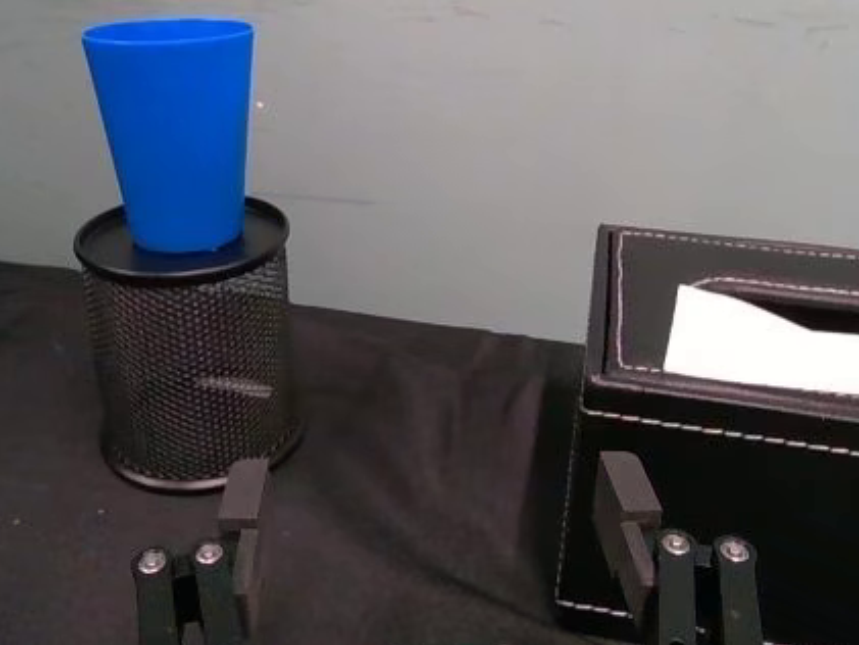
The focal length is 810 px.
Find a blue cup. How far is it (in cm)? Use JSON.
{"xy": [174, 76], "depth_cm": 27.4}
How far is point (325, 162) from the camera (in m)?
0.759
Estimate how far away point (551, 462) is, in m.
0.338
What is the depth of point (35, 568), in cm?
28.4
